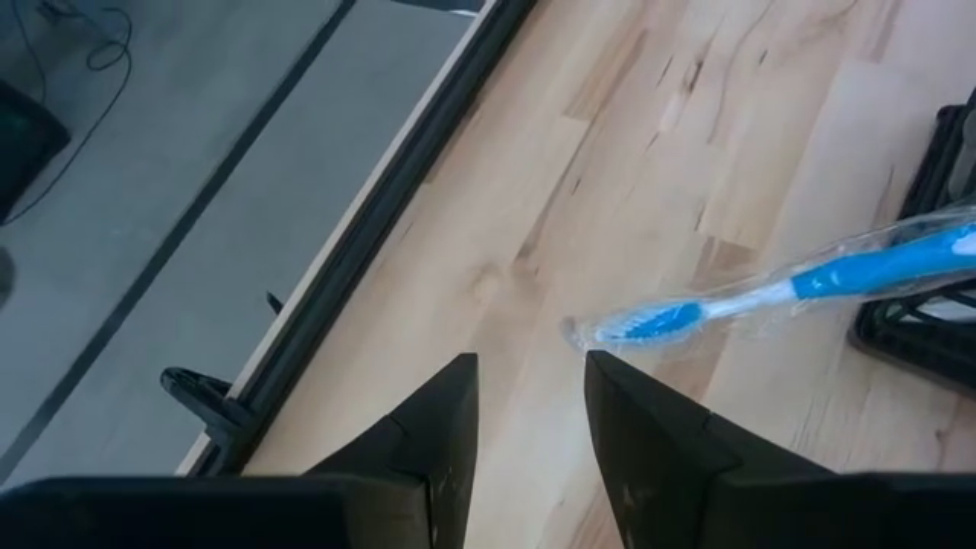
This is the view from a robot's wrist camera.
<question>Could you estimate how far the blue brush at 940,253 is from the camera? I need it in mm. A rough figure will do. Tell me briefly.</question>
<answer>Somewhere near 151mm.</answer>
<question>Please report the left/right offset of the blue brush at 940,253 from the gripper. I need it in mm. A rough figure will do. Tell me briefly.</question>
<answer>128mm to the right.</answer>
